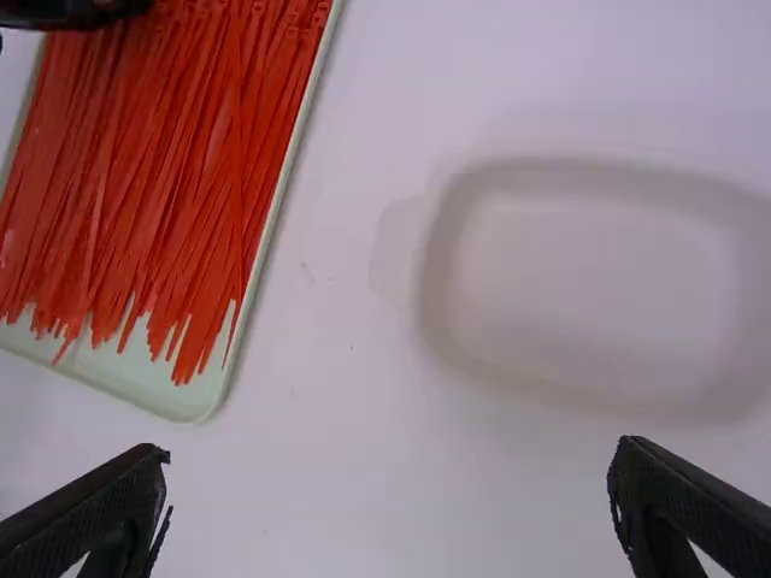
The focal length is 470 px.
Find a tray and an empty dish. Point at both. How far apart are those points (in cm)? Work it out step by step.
Tray: at (180, 390), depth ~ 34.0 cm
Empty dish: at (577, 290), depth ~ 27.6 cm
Gap across the image ~ 27.1 cm
Depth gap = 34.0 - 27.6 = 6.4 cm
Distance = sqrt(gap across the image**2 + depth gap**2) = sqrt(27.1**2 + 6.4**2) = 27.8 cm
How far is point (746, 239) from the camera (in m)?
0.248
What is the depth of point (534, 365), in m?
0.278
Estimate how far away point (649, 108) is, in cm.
27.8
